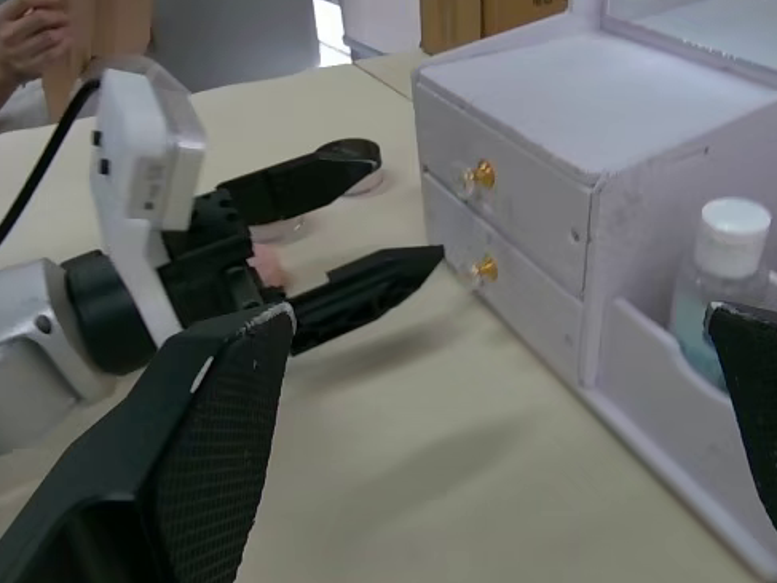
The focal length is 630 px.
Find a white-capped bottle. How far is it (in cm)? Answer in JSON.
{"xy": [721, 270], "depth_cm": 21.8}
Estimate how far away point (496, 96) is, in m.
0.302
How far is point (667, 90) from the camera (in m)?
0.285
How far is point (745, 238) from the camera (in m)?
0.208
